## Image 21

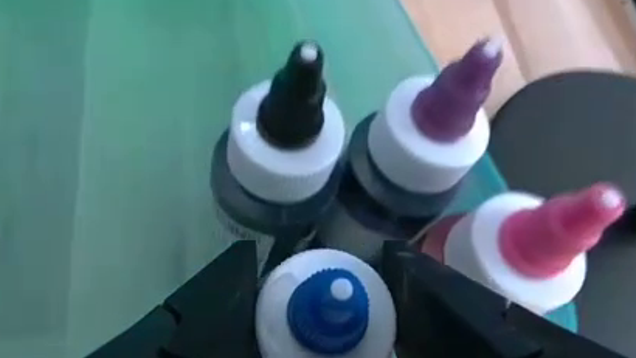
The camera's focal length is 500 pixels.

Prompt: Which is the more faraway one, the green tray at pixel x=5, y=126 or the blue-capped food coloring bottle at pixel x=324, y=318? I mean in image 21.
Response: green tray

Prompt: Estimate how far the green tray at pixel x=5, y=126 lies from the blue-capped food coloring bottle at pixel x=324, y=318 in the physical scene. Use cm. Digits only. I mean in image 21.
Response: 18.6

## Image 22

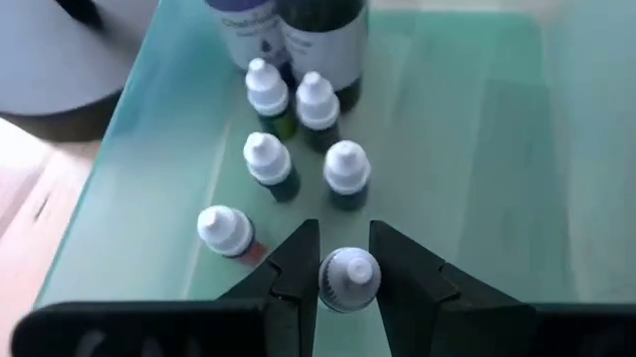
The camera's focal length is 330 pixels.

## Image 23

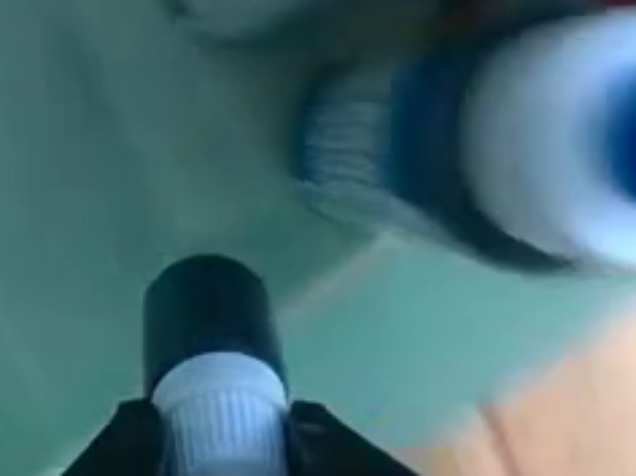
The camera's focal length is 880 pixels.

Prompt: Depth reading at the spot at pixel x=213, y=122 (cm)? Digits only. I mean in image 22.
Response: 18.3

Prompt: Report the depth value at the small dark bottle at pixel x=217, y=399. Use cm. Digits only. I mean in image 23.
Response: 9.9

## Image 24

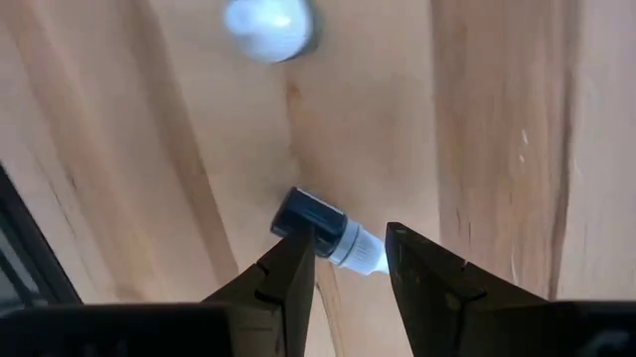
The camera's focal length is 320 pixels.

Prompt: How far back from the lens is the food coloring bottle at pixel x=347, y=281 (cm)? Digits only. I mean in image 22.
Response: 7.9

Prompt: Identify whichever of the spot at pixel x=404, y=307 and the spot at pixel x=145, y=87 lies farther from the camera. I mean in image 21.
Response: spot at pixel x=145, y=87

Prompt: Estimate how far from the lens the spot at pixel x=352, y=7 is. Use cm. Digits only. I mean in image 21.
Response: 27.6

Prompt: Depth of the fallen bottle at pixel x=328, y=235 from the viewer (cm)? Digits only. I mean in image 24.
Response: 11.1

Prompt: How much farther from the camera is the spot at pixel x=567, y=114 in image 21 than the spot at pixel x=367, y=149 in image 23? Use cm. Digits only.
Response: 9.6

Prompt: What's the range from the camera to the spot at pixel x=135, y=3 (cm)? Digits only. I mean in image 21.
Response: 24.7

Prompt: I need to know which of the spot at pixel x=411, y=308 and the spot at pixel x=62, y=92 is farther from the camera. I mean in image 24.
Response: spot at pixel x=62, y=92

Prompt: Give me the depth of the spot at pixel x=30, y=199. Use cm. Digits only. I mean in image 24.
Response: 14.7

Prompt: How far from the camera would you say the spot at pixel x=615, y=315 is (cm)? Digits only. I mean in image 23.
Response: 21.2

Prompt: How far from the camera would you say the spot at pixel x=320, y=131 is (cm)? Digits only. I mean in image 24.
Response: 11.5

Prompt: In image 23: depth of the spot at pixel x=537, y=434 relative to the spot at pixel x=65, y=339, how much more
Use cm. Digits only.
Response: 3.1

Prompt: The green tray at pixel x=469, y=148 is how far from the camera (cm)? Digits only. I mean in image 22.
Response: 16.1

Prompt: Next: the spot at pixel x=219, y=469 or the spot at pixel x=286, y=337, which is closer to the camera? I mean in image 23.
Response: spot at pixel x=219, y=469

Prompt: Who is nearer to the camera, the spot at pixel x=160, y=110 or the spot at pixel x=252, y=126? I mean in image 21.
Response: spot at pixel x=252, y=126

